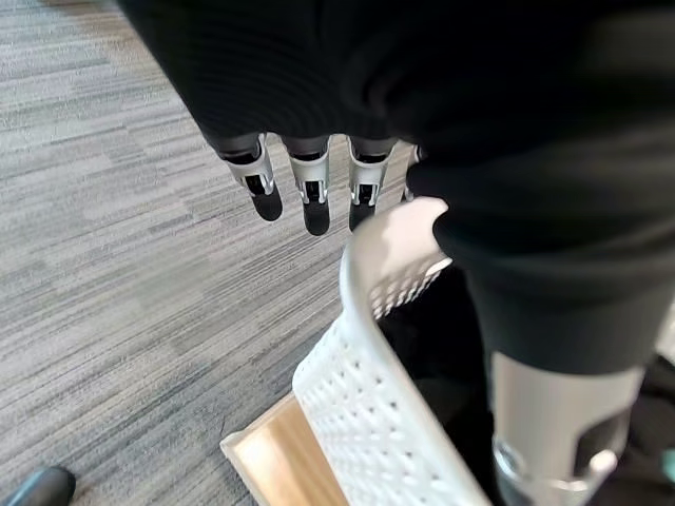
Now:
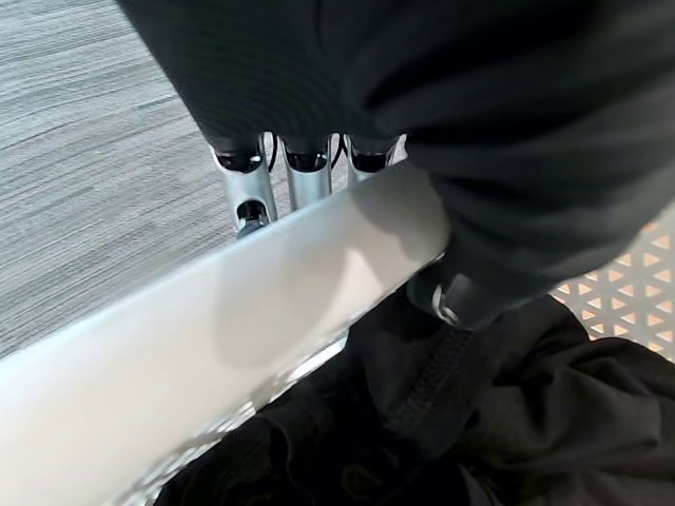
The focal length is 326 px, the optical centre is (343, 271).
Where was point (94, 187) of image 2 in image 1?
out of view
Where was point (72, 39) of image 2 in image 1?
out of view
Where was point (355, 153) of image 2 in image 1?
on the gripper
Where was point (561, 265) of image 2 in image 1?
on the gripper
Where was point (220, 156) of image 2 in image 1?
on the gripper
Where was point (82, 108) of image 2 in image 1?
out of view
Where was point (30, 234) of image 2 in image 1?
out of view
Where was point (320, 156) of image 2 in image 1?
on the gripper
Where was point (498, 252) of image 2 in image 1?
on the gripper
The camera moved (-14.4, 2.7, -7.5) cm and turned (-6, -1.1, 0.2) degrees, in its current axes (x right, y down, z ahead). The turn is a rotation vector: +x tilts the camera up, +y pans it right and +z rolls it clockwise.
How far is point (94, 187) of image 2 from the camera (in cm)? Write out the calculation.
Same point in image 1: out of view, so can't triangulate
Depth ~ 59.4 cm
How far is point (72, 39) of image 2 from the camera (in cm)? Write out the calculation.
Same point in image 1: out of view, so can't triangulate
Depth ~ 67.4 cm
